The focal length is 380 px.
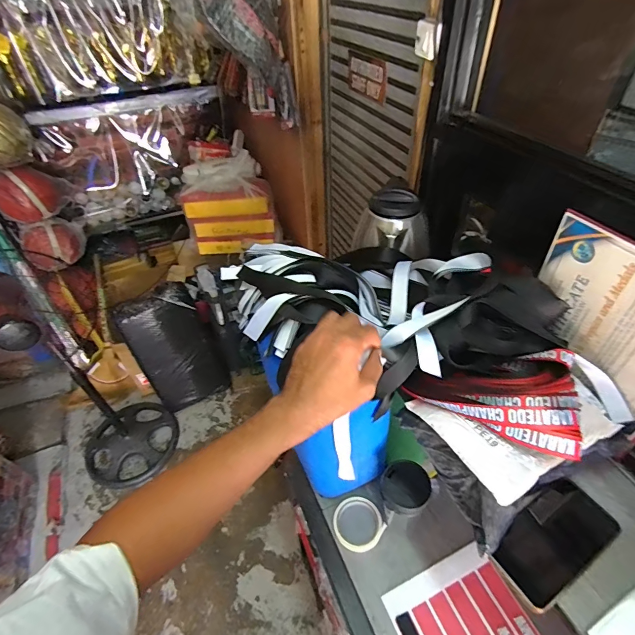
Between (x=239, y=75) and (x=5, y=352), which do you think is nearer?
(x=5, y=352)

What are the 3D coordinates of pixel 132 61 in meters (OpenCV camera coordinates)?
(-0.821, -1.132, 1.665)

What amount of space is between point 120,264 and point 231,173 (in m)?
1.167

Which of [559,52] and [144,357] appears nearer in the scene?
[144,357]

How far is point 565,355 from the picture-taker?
0.496 meters

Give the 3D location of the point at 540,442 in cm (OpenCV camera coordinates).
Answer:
(24.6, 13.8, 41.5)

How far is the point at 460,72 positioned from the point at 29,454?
2167 millimetres

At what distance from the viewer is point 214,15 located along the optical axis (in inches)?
39.52

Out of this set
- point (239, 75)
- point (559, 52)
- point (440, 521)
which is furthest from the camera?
point (559, 52)

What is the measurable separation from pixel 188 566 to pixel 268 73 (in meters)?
1.720

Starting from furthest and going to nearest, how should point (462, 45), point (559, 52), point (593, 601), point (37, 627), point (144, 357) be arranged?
point (559, 52)
point (144, 357)
point (462, 45)
point (593, 601)
point (37, 627)

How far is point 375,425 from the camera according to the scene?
0.606 meters

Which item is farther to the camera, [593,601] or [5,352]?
[5,352]

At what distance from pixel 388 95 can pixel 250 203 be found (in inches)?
28.60

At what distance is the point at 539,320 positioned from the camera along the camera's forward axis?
0.512 meters

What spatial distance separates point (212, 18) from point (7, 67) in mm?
1130

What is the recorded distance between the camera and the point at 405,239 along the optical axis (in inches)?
25.27

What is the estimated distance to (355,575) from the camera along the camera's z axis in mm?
693

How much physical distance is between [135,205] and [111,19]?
31.14 inches

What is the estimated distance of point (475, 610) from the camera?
2.119ft

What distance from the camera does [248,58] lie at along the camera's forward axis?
1118 mm

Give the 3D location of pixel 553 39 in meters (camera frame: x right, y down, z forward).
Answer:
(1.321, -1.556, 2.103)

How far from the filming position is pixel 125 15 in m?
1.496
